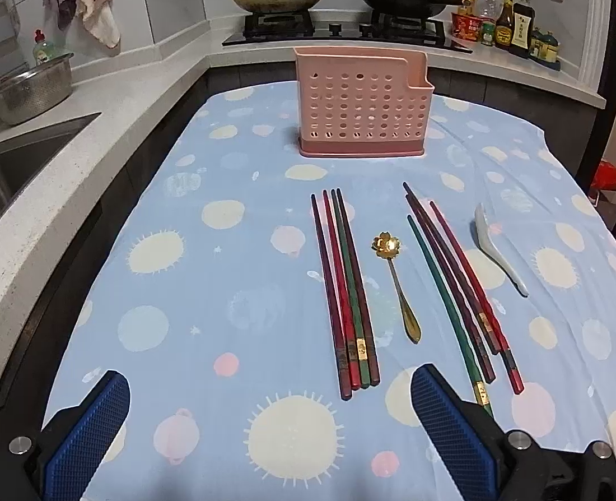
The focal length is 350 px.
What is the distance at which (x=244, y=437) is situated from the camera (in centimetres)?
20.7

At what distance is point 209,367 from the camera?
245mm

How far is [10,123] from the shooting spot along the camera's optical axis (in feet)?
1.890

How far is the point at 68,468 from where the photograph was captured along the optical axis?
2.17 inches

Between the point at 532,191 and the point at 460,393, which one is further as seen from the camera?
the point at 532,191

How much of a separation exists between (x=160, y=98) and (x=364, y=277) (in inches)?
19.31

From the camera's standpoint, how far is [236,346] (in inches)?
10.22

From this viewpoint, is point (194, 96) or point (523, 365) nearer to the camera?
point (523, 365)

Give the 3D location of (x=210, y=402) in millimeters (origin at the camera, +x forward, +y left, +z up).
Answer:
(225, 69, -110)

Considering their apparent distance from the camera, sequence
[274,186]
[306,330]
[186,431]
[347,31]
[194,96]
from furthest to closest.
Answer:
[347,31], [194,96], [274,186], [306,330], [186,431]

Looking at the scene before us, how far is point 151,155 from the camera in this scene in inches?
21.05

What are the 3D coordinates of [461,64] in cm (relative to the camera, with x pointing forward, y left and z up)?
(79.4, -44.0, 51.6)

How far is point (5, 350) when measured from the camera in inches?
8.04

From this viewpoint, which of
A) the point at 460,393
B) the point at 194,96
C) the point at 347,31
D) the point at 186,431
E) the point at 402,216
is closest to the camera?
the point at 186,431

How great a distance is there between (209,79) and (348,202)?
0.691 m

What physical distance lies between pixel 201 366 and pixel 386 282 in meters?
0.176

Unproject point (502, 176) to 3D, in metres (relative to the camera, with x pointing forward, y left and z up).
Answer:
(0.447, -0.292, 0.112)

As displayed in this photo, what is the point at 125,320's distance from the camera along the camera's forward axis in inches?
10.81

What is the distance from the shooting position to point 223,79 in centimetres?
84.8

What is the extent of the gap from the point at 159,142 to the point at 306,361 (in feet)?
1.613

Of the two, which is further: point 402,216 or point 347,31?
point 347,31

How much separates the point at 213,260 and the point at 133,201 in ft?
0.847

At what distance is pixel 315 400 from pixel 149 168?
0.480 meters
